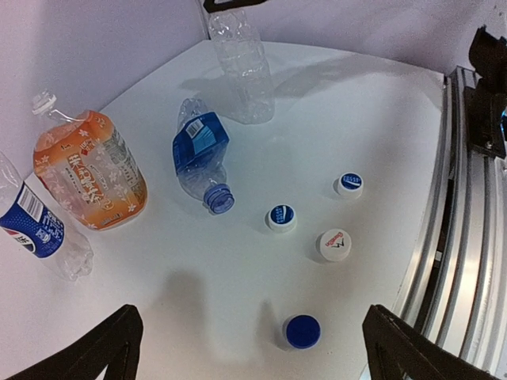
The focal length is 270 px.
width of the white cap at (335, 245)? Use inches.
Width-wise, the white cap at (335, 245) comes in at 1.3 in.
